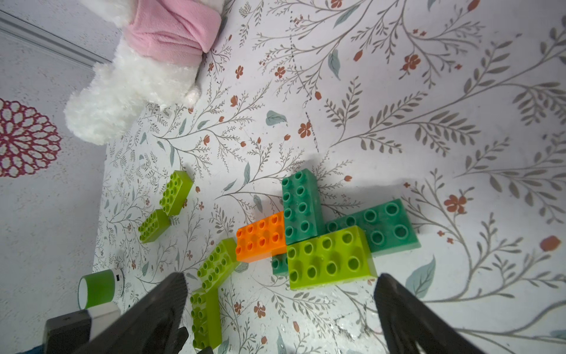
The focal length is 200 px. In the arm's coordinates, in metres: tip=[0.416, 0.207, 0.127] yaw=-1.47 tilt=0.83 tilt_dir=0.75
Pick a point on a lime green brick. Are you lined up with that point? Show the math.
Lime green brick: pixel (331, 258)
Going straight down, the gripper lands at: (327, 259)
Offset right in the picture ≈ 0.002 m
Offset up in the picture ≈ 0.001 m
Picture right, in the arm's axes = (cos(yaw), sin(yaw)) = (cos(-1.47), sin(-1.47)) = (0.101, -0.995)
Picture up, in the arm's axes = (-sin(yaw), cos(yaw)) = (0.995, 0.101)
Move = offset right × picture right + offset up × picture up = 0.002 × (0.101, -0.995) + 0.001 × (0.995, 0.101) = (0.001, -0.002) m
Target = tip + move = (0.416, 0.207) + (0.001, -0.002) = (0.417, 0.205) m
Length of the move = √(0.001² + (-0.002)²) = 0.002 m
Lined up (within 0.02 m)? 0.002 < 0.02, so yes
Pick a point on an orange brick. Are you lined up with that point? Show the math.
Orange brick: pixel (260, 236)
Going straight down, the gripper lands at: (327, 259)
Offset right in the picture ≈ -0.075 m
Offset up in the picture ≈ 0.009 m
Picture right, in the arm's axes = (cos(yaw), sin(yaw)) = (cos(-1.47), sin(-1.47)) = (0.101, -0.995)
Picture up, in the arm's axes = (-sin(yaw), cos(yaw)) = (0.995, 0.101)
Move = offset right × picture right + offset up × picture up = -0.075 × (0.101, -0.995) + 0.009 × (0.995, 0.101) = (0.001, 0.076) m
Target = tip + move = (0.416, 0.207) + (0.001, 0.076) = (0.417, 0.283) m
Length of the move = √(0.001² + 0.076²) = 0.076 m
Lined up (within 0.02 m)? 0.076 ≥ 0.02, so no
